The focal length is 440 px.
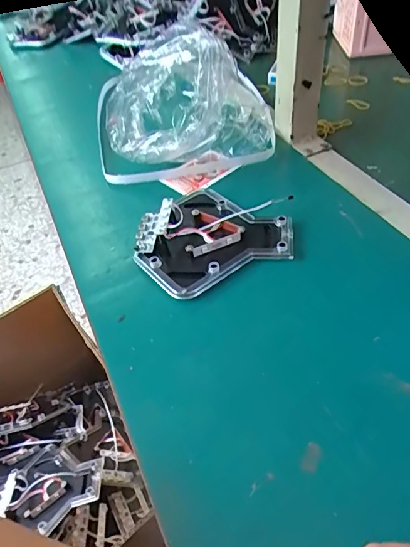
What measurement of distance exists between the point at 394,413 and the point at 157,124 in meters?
0.439

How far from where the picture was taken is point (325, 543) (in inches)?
9.94

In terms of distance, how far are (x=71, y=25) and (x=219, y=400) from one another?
3.242 ft

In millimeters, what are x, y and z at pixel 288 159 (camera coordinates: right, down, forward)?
(103, -141, 536)

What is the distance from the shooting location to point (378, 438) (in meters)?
0.288

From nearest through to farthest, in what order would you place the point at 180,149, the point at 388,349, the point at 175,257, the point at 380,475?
the point at 380,475, the point at 388,349, the point at 175,257, the point at 180,149

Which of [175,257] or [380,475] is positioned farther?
[175,257]

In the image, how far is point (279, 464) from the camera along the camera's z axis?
28.3 cm

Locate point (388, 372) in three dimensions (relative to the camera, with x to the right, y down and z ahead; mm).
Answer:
(135, 73, 321)

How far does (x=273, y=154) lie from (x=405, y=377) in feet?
1.048

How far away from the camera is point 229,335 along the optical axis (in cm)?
35.5

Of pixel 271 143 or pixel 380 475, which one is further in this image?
pixel 271 143

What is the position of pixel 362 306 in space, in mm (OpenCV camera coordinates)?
(132, 28, 367)

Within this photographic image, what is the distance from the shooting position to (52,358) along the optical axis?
31.31 inches

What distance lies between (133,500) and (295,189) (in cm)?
50.5

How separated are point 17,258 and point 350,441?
5.193 ft

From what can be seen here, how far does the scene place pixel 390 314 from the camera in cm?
35.8

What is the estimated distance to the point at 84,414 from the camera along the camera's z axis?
0.770 m

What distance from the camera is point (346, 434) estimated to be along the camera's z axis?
0.293 metres

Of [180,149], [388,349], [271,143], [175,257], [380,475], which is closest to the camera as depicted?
[380,475]

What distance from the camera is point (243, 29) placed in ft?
2.661

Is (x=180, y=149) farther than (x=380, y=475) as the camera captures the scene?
Yes

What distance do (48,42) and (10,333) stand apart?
738 mm
